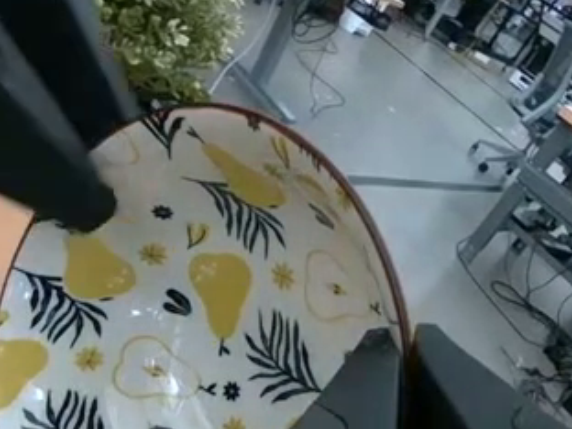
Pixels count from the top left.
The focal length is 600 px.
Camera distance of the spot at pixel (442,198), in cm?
approx. 326.1 cm
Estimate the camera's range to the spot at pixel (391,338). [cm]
approx. 9.8 cm
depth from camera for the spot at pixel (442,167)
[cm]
approx. 367.3 cm
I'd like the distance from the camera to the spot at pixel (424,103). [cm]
approx. 469.9 cm
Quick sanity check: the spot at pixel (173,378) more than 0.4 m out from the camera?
no
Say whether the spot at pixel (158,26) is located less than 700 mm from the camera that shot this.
yes
